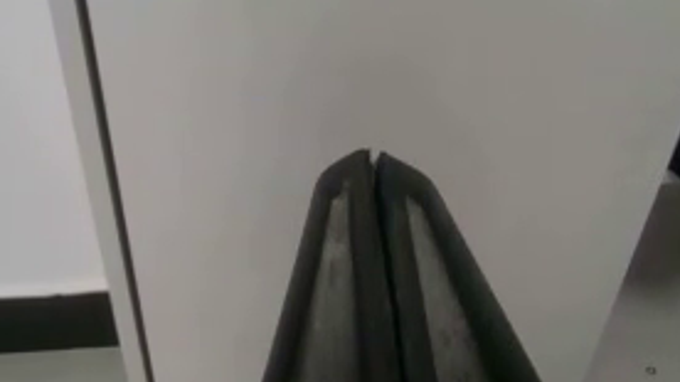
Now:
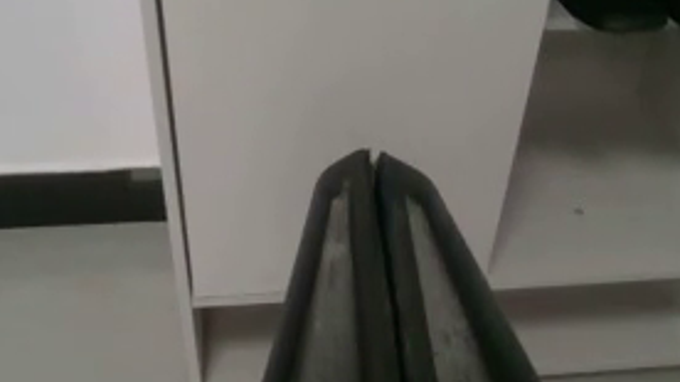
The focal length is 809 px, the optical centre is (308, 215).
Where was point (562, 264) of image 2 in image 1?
out of view
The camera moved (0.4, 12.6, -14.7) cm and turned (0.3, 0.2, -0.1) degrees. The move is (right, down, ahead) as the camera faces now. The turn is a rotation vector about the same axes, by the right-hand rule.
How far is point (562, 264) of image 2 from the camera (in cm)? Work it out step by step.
In image 1: out of view, so can't triangulate
Estimated depth ≈ 71.9 cm
